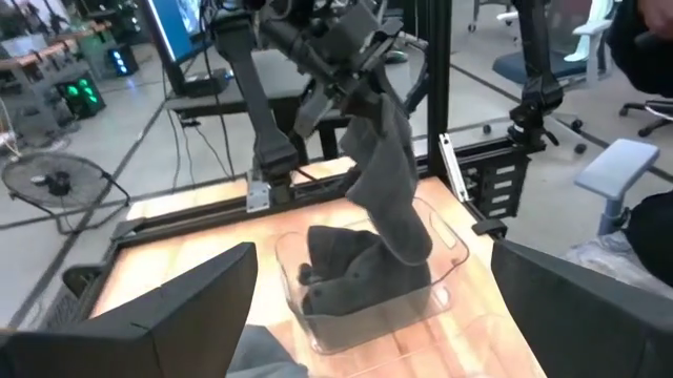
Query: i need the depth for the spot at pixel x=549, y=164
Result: approximately 234.8 cm
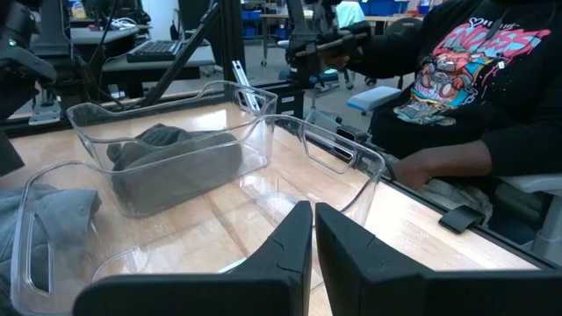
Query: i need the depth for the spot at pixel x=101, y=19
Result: approximately 123.8 cm
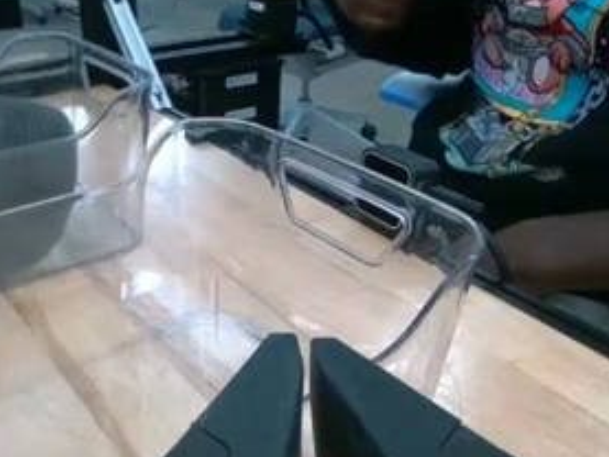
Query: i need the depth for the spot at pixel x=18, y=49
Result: approximately 81.1 cm
